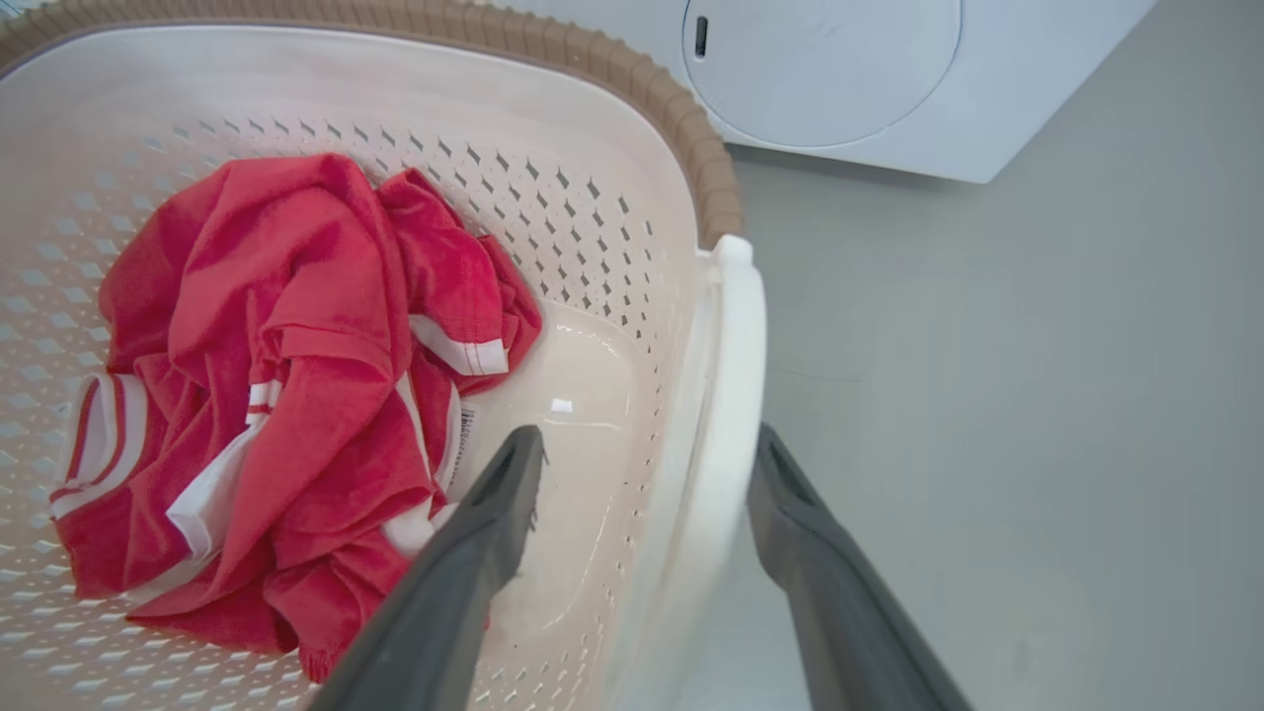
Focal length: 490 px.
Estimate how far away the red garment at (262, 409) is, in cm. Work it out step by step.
True span ~ 20.6 cm
Endpoints: (142, 623), (395, 176)
Apparent span = sqrt((395 - 142)**2 + (623 - 176)**2) = 514 px
Depth = focal length * true span / apparent span = 490 * 20.6 / 514 = 19.6 cm
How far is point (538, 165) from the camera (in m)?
0.182
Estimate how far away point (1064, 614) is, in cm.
21.6
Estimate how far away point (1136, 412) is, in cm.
23.9
